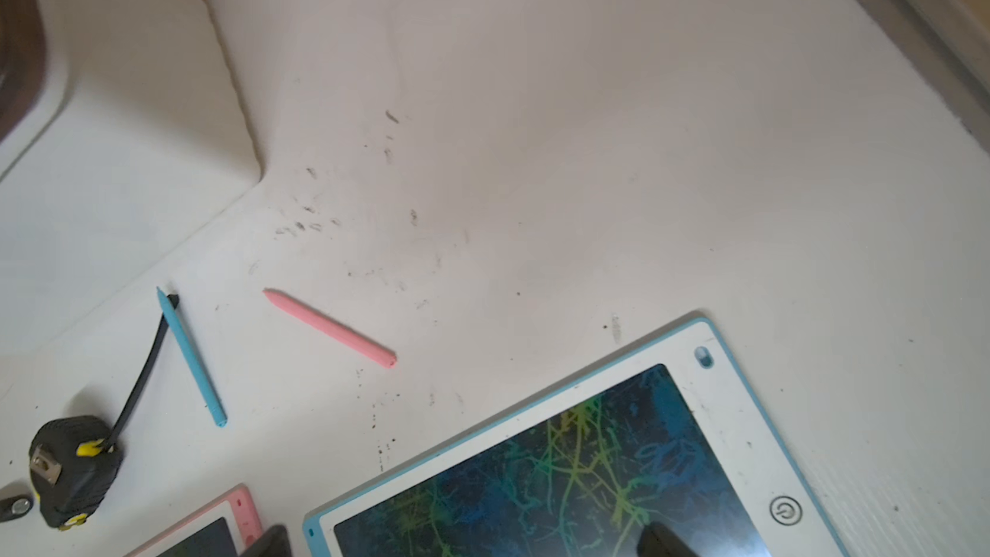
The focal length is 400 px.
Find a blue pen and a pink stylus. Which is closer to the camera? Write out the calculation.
Blue pen: pixel (165, 305), depth ≈ 31.5 cm
Pink stylus: pixel (339, 332), depth ≈ 27.0 cm
Comparison: 27.0 < 31.5
Closer: pink stylus
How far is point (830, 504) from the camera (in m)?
0.18
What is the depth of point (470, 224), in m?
0.25
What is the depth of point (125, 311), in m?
0.34
